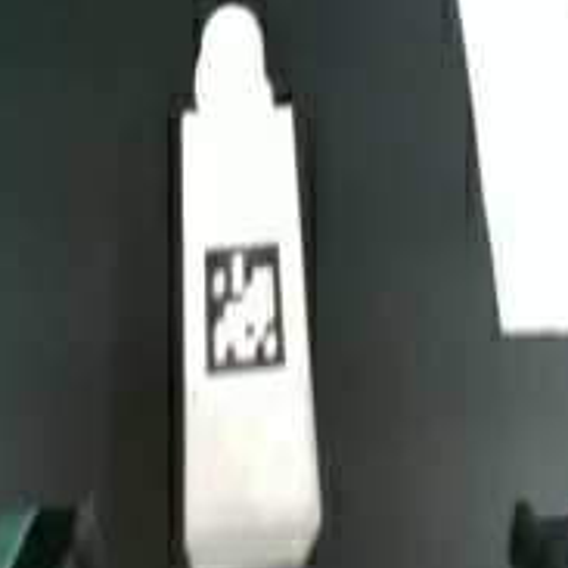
relative depth the point at <566, 63> wrt the point at <212, 218> (millimetres)	62
the white leg at pixel <249, 302> observed depth (millimetres)	124
measured depth of the point at <333, 417> (millimetres)	150
how much farther the point at <405, 72> is than the point at <203, 442> (millimetres)	71
Distance (the point at <262, 287>, the white leg at pixel <249, 302>) (millimetres)	4
farther of the point at <414, 97> and the point at <262, 287>	point at <414, 97>
